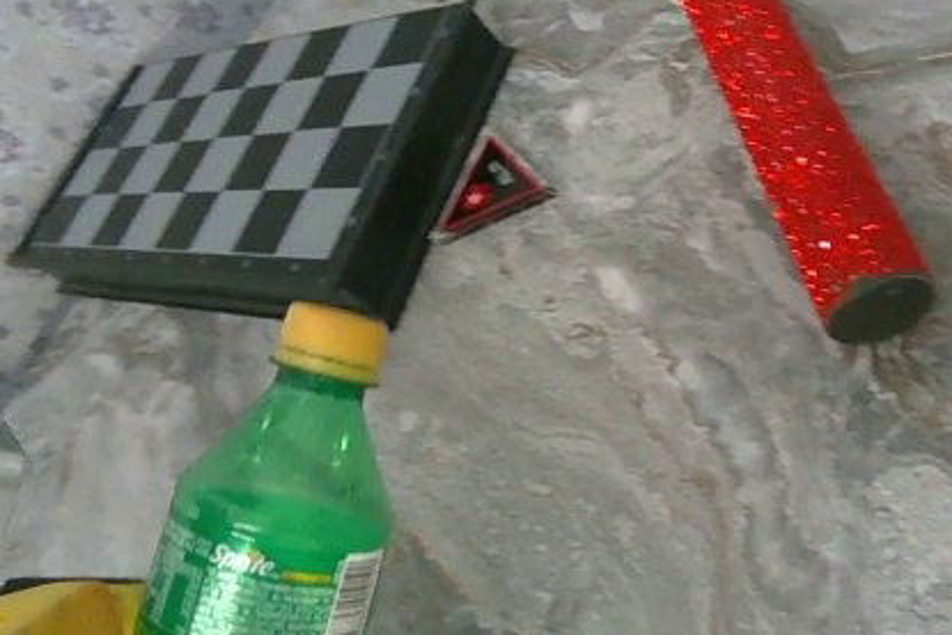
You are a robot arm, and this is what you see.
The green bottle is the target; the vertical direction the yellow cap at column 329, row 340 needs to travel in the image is down.
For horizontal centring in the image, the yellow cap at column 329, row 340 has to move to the right.
